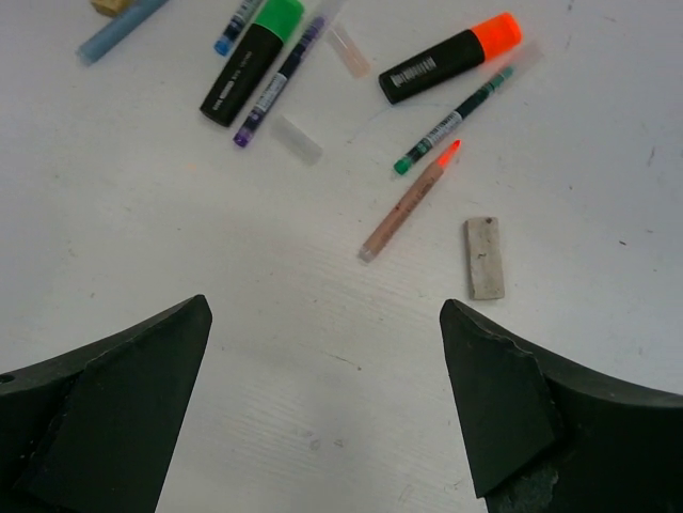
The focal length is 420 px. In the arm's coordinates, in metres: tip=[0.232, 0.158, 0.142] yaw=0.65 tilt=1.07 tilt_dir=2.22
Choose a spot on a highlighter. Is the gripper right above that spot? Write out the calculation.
Highlighter: pixel (477, 45)
Where the gripper would land: (332, 323)
Error right in the image ≈ 0.100 m
Error up in the image ≈ 0.193 m
Image right, in the arm's axes = (cos(yaw), sin(yaw)) = (cos(0.65), sin(0.65)) = (0.796, 0.605)
Image up, in the arm's axes = (-sin(yaw), cos(yaw)) = (-0.605, 0.796)
Move = error right × image right + error up × image up = 0.100 × (0.796, 0.605) + 0.193 × (-0.605, 0.796) = (-0.037, 0.214) m
New position = tip + move = (0.232, 0.158) + (-0.037, 0.214) = (0.195, 0.372) m
Length of the move = √((-0.037)² + 0.214²) = 0.217 m
Lined up (within 0.02 m)? 0.217 ≥ 0.02, so no
